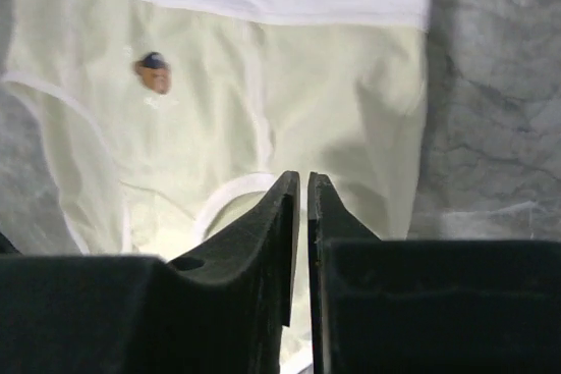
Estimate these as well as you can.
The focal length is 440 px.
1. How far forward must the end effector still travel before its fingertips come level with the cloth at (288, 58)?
50 mm
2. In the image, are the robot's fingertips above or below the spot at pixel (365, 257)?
above
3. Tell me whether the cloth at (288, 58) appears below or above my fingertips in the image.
above
